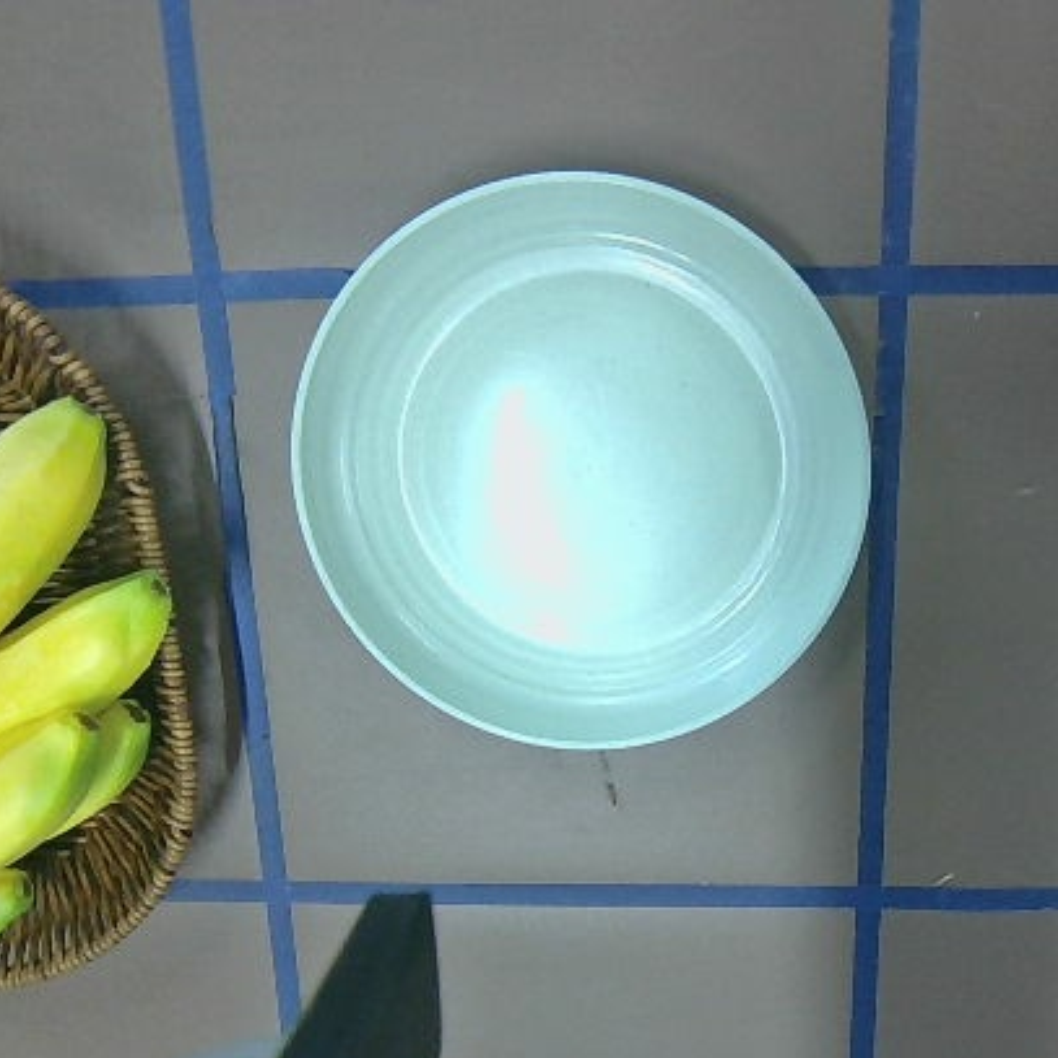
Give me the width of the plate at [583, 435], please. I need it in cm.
I'd say 19.7 centimeters.
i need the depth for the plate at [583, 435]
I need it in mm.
431 millimeters, roughly.
